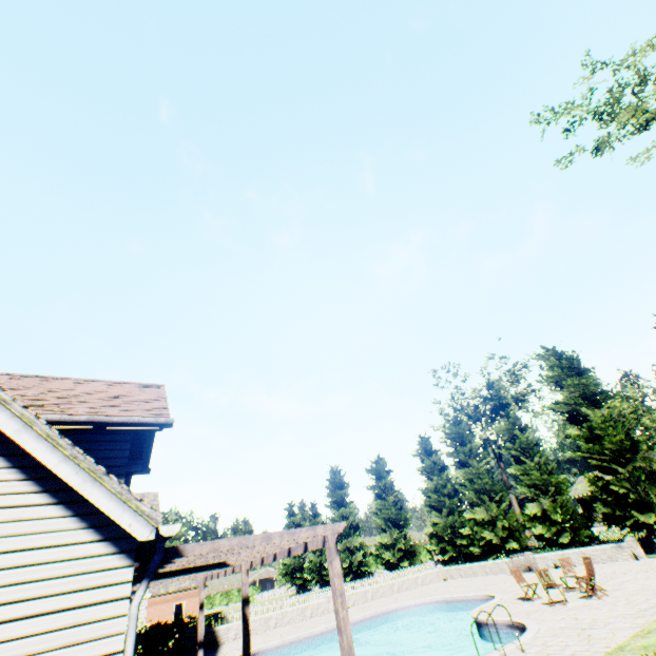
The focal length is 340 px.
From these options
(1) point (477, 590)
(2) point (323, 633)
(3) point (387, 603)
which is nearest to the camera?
(2) point (323, 633)

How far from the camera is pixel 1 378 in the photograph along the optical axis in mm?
6894

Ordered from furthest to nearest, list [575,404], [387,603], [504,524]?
[504,524] > [575,404] > [387,603]

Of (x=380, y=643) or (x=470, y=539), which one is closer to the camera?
(x=380, y=643)

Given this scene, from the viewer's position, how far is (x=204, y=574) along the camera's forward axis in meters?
11.2

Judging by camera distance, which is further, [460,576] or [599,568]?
[460,576]

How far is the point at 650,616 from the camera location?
912 centimetres

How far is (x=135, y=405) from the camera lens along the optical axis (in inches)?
274

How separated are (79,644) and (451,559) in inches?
1328

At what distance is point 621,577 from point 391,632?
12.1 meters

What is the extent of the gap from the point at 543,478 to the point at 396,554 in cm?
1615

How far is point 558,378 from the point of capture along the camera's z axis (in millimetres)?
25199

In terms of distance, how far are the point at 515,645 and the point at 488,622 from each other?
13.7 feet

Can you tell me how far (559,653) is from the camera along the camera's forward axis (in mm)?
7935

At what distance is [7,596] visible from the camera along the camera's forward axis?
3.77 m

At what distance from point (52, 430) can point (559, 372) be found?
2963cm

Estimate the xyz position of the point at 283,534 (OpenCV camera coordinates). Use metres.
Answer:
(-0.76, 3.50, 5.70)

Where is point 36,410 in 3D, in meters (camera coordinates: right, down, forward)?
(-5.03, 1.44, 5.80)

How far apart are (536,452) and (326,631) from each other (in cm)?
1933

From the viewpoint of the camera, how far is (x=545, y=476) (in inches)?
987

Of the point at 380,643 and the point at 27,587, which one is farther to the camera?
the point at 380,643

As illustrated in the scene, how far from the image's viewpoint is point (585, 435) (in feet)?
75.4

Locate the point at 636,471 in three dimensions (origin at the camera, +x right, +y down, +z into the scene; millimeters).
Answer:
(18194, 8535, 19972)
